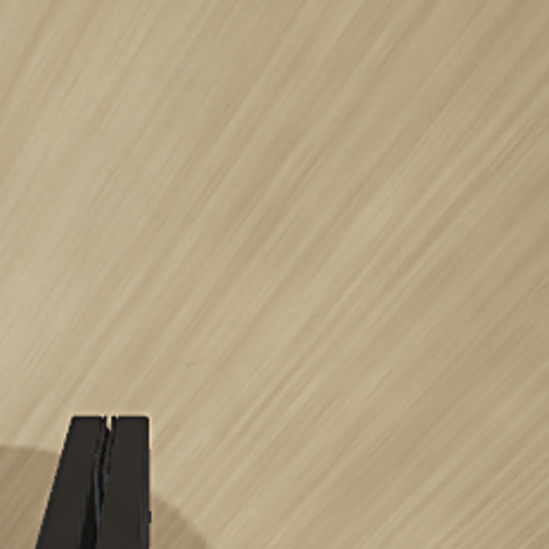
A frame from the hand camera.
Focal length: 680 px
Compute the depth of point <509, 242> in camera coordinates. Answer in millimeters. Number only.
238
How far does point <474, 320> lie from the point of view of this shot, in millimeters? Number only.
244
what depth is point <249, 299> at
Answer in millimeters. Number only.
229
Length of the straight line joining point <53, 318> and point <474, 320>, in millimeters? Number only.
143
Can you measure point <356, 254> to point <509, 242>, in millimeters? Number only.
50
